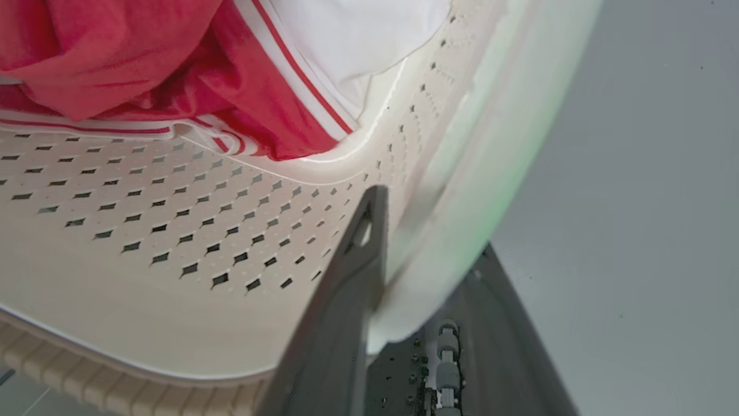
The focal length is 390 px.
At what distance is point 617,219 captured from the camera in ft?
1.343

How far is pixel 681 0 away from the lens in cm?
33.4

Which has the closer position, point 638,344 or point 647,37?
point 647,37

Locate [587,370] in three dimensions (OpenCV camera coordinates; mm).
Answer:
(265, 199, 467)

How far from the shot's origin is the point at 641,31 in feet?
1.145

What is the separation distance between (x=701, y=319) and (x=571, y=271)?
0.170 m

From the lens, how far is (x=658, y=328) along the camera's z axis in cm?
43.9

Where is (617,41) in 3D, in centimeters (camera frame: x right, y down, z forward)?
(24.6, -16.6, 35.5)

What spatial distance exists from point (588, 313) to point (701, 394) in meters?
0.189

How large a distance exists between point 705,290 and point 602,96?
25.9 cm

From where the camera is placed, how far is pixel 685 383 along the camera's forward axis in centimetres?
45.3

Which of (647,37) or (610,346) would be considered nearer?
(647,37)

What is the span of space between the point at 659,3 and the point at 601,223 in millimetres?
231

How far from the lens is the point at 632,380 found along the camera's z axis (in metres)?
0.462

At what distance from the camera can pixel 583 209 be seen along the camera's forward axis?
411 mm

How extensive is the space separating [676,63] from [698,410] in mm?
429

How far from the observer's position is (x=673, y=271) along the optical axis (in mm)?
417

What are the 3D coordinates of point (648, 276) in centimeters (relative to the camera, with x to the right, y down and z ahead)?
(31.7, 8.0, 42.3)

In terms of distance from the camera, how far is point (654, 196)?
0.396m

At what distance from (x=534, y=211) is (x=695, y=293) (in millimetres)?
216
